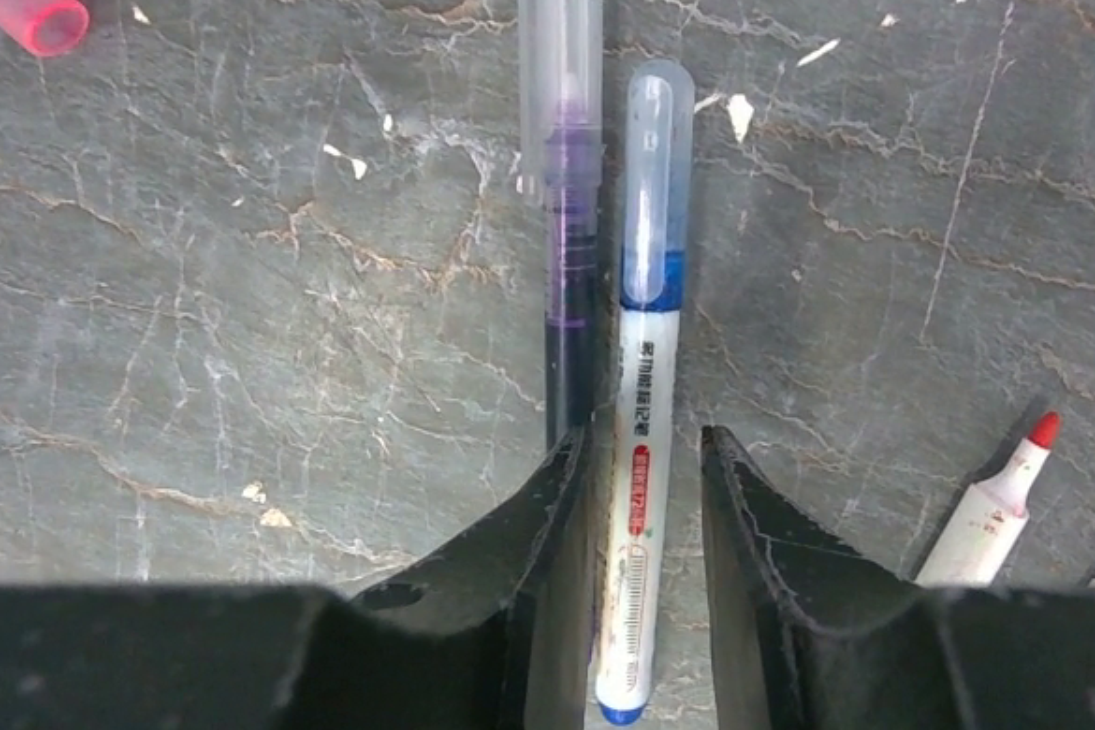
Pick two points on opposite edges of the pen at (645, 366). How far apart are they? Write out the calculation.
True size ≈ 13.3 cm
Edge pixels: (626, 723), (663, 60)
Size in pixels = √((663 − 626)² + (723 − 60)²) = 664 px
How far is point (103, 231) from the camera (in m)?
0.159
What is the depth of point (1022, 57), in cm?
14.2
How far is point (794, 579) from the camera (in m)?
0.080
